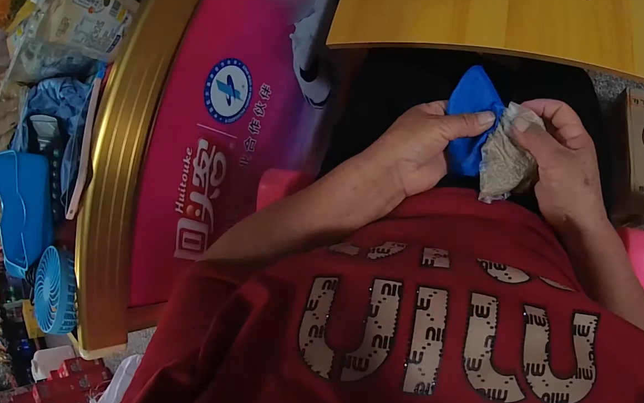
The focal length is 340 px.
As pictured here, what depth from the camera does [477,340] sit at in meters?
0.143

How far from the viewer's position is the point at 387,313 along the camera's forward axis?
0.159m

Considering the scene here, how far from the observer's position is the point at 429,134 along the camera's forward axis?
10.22 inches

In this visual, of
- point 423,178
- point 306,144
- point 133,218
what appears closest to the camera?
point 423,178

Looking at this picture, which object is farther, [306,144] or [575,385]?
[306,144]

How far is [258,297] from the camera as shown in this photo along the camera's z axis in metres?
0.184

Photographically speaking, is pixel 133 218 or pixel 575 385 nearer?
pixel 575 385

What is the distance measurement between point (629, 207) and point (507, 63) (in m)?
0.410

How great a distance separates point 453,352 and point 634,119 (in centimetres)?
71.9

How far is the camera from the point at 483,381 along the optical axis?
13.3 cm

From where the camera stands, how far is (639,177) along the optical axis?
0.464m

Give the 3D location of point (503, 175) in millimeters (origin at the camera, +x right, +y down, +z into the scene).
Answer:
(148, -24, 254)

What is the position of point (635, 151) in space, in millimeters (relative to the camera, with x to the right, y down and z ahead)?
(624, -123, 473)

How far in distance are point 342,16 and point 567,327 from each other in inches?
17.57

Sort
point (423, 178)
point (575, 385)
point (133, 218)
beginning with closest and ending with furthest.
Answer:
point (575, 385)
point (423, 178)
point (133, 218)

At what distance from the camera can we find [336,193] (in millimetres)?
278

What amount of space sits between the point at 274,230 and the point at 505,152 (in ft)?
0.668

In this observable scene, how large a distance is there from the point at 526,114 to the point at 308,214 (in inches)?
7.77

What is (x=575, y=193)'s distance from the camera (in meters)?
0.201

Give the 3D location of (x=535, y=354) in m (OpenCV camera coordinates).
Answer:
(0.100, 0.074, 0.129)

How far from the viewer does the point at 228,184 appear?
0.498 meters

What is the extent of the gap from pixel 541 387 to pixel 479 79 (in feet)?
0.786
